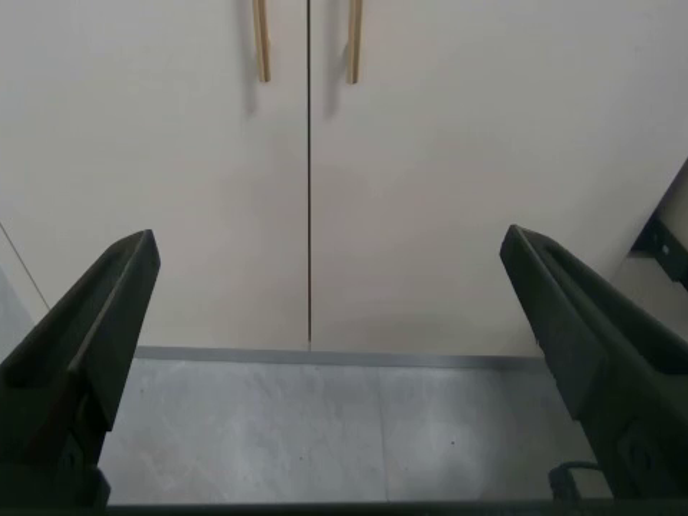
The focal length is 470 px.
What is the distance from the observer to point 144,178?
543mm

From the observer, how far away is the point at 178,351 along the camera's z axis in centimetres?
88.5

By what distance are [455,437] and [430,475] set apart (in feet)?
0.276

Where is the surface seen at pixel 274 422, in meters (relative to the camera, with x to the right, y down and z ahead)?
(-0.124, 0.289, 0.818)

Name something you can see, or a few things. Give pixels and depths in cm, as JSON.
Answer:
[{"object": "cabinet doors", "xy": [314, 144], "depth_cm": 52.7}]

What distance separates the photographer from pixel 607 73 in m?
0.492

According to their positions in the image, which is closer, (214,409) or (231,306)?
(231,306)

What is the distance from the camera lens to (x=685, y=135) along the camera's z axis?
54.6cm

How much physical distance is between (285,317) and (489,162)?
372 millimetres

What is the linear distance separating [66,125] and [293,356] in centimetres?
56.7

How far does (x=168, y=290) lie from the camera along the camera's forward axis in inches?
26.62

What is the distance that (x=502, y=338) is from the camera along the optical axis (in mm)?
785

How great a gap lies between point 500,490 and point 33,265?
2.557 ft

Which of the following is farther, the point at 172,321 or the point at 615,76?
the point at 172,321

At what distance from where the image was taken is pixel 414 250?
647 millimetres

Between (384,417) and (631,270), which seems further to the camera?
(384,417)

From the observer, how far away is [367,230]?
619 millimetres

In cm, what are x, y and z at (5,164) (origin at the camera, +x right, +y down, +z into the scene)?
(-39.7, -11.0, 51.5)
